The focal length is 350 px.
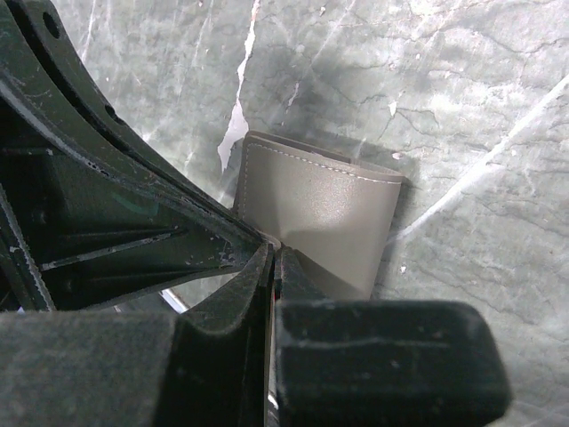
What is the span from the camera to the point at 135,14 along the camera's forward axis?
0.231 metres

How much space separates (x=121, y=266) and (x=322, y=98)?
0.106m

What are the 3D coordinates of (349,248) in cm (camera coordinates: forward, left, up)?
(13.3, -2.2, -1.4)

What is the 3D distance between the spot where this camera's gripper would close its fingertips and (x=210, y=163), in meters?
0.082

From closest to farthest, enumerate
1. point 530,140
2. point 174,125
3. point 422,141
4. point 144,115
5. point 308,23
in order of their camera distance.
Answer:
point 530,140
point 422,141
point 308,23
point 174,125
point 144,115

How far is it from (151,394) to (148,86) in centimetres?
24.3

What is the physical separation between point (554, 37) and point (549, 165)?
0.036m

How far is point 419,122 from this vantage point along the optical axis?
12.4 centimetres

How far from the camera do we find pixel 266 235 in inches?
6.12

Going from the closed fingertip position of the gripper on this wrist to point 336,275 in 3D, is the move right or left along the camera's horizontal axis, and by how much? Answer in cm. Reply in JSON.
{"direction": "right", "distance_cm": 2.1}

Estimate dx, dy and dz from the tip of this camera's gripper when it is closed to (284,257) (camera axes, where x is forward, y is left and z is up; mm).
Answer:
(-22, -1, 0)

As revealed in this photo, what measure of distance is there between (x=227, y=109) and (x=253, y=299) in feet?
0.419

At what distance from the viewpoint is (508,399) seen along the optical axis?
0.029m

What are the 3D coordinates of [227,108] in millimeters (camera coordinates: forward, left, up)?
(187, 34, 55)

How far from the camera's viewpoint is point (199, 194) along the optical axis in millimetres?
137

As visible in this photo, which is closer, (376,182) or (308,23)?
(376,182)

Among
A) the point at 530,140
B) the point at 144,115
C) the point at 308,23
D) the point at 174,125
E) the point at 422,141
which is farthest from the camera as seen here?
the point at 144,115

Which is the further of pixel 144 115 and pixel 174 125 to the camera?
pixel 144 115

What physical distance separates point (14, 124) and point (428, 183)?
132mm

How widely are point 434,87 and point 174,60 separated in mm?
159

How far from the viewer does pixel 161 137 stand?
0.760 ft

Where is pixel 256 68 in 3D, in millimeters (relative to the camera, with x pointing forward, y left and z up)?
(170, 17, 70)

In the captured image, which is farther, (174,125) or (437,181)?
(174,125)

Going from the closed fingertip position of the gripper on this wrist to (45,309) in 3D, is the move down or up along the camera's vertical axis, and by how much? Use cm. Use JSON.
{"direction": "down", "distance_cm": 1.8}

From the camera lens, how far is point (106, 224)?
0.409 feet

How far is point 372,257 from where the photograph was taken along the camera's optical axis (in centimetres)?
13.0

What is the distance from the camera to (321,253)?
0.140m
